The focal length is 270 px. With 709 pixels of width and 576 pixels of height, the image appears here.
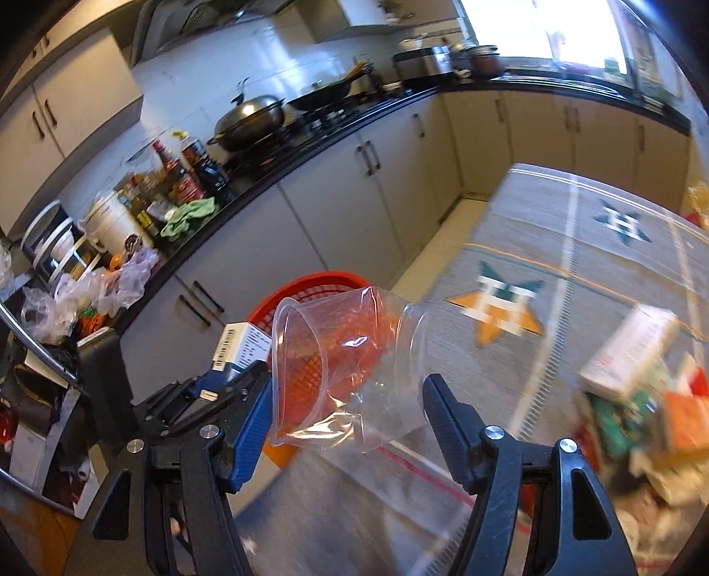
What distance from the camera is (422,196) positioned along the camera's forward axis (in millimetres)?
1259

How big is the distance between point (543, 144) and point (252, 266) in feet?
4.803

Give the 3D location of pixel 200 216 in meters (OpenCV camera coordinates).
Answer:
(-0.424, -0.254, 0.657)

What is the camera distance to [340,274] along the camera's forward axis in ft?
1.137

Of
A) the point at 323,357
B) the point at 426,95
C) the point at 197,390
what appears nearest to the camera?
the point at 323,357

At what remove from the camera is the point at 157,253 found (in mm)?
616

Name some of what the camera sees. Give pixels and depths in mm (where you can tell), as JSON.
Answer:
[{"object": "bench", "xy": [576, 248], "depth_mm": 239}, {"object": "crumpled clear plastic cup", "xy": [350, 355]}]

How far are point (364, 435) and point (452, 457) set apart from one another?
65 millimetres

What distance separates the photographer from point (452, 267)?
292 mm

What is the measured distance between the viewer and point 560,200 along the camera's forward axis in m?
0.297

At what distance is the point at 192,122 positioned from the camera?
0.830 metres

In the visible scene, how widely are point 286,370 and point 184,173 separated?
85.0 centimetres

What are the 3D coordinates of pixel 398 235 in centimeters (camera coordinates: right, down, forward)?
(22.6, -32.8, 121.6)

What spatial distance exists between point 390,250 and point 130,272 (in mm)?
1022

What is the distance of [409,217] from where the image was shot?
1.237 metres

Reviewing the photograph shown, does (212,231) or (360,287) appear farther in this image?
(212,231)

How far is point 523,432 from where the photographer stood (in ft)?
0.525

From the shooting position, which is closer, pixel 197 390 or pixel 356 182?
pixel 197 390
